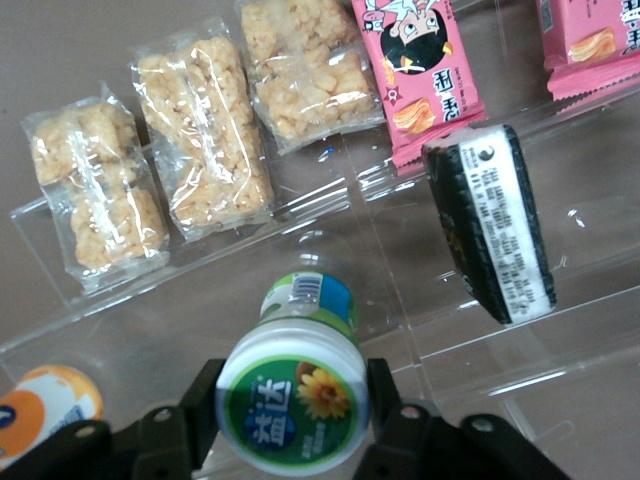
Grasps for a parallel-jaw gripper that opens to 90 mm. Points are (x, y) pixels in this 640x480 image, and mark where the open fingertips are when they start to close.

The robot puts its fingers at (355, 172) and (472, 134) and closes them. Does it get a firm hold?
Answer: No

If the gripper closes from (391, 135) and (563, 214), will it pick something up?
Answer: Yes

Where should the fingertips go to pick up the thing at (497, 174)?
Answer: [[421, 238], [537, 202]]

